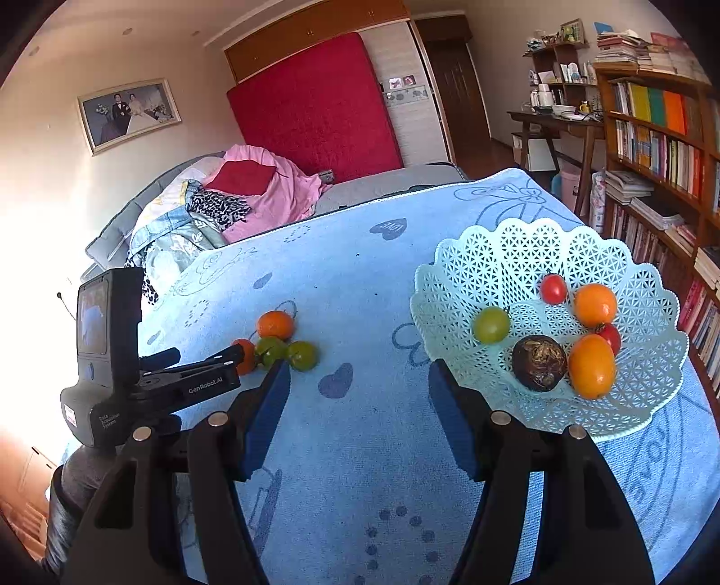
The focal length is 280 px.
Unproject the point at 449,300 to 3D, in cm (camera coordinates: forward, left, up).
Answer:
(21.2, -7.3, -0.4)

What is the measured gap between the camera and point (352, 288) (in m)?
0.33

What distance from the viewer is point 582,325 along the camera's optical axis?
0.17 metres

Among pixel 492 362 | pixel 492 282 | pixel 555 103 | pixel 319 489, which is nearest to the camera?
pixel 319 489

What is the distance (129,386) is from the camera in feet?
0.41

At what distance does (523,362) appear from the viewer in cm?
15.4

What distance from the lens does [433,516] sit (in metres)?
0.12

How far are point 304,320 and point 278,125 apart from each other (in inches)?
130.87

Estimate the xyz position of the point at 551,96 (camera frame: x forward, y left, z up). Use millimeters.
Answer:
(1279, -1463, 1495)

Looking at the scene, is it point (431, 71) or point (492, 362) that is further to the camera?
point (431, 71)

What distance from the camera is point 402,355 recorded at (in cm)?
23.2

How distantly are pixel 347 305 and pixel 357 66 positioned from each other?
309.6 cm

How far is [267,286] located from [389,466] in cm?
31.9

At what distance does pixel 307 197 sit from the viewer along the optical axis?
201.4 cm

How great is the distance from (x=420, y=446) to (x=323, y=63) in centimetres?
339.2

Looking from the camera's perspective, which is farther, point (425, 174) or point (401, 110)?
point (401, 110)

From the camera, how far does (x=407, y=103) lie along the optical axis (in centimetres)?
266.6
